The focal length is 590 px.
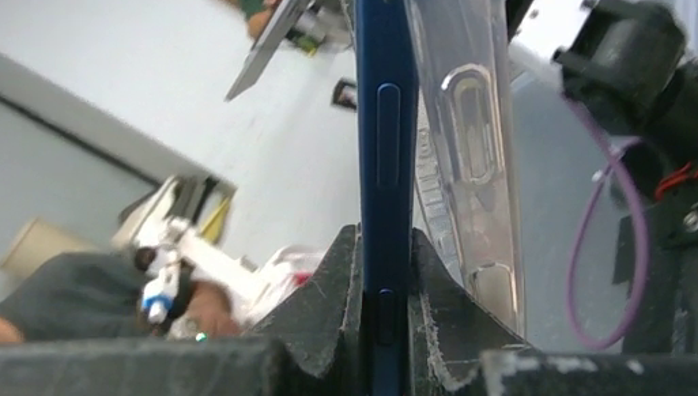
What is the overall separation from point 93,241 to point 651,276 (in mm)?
2588

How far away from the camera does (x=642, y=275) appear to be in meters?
0.445

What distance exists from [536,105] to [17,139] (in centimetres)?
252.7

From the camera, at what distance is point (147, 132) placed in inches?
105.37

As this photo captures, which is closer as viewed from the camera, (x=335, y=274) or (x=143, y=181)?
(x=335, y=274)

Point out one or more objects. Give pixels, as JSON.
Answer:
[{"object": "clear case", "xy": [471, 89]}]

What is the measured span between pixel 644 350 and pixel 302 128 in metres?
2.762

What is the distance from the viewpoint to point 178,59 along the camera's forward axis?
2.857 metres

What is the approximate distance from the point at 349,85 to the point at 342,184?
841 mm

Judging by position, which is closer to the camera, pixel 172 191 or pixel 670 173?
pixel 670 173

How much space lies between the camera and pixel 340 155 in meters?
3.158

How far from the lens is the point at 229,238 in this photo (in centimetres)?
271.7

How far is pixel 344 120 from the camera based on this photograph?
10.674ft

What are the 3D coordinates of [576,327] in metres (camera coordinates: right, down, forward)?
(0.191, 0.108, 0.487)

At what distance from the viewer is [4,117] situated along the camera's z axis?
2652 mm

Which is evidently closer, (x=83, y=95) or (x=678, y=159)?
(x=678, y=159)

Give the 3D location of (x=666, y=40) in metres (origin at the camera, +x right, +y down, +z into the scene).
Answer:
(0.223, -0.111, 0.392)

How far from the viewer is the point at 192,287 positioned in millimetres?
1075
